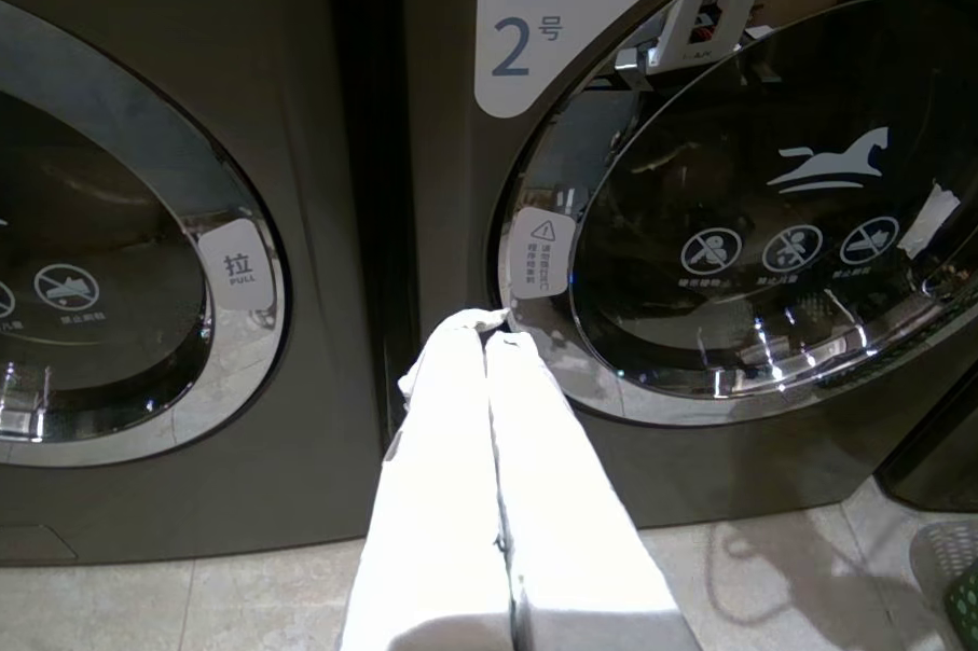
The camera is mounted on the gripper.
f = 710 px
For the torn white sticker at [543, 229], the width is 0.054 meters.
